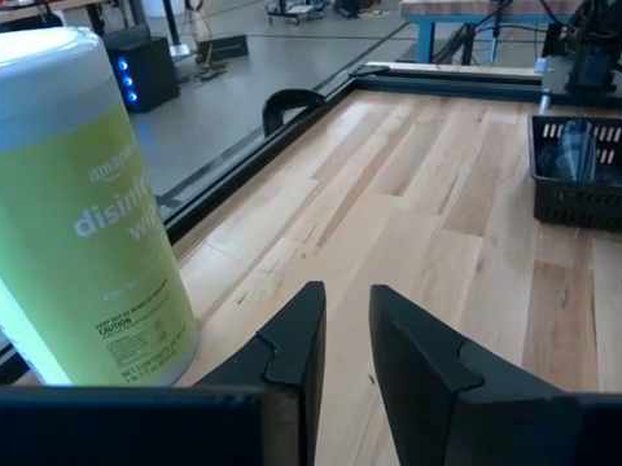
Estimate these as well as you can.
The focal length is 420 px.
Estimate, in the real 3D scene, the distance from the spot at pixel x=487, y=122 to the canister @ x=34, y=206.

23.1 in

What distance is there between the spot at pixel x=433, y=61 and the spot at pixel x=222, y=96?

88.1 in

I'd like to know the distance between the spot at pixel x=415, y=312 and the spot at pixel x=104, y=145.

6.7 in

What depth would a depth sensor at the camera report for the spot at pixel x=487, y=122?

23.9 in

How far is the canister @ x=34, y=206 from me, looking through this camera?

7.2 in

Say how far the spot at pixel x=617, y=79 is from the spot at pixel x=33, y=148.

30.1 in

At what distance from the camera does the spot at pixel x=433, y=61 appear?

71.0 in

